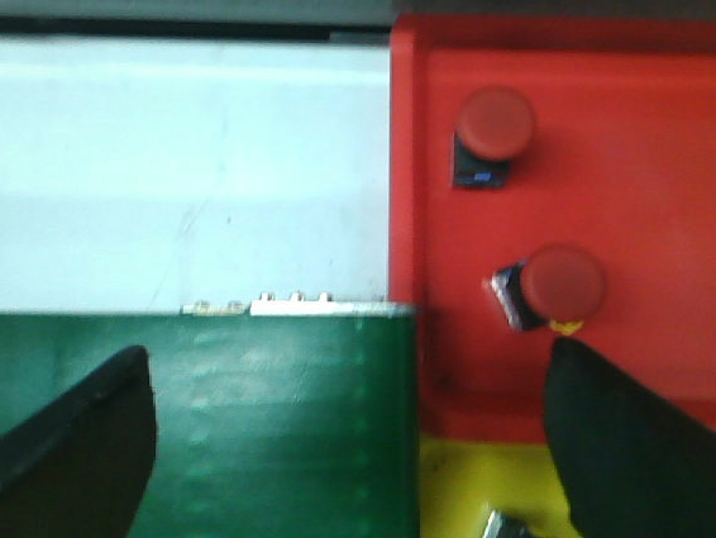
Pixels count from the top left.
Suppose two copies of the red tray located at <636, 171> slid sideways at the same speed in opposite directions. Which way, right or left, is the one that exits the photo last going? left
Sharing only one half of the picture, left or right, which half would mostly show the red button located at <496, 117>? right
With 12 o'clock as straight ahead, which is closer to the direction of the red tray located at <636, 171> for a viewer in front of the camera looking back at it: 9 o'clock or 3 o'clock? 9 o'clock
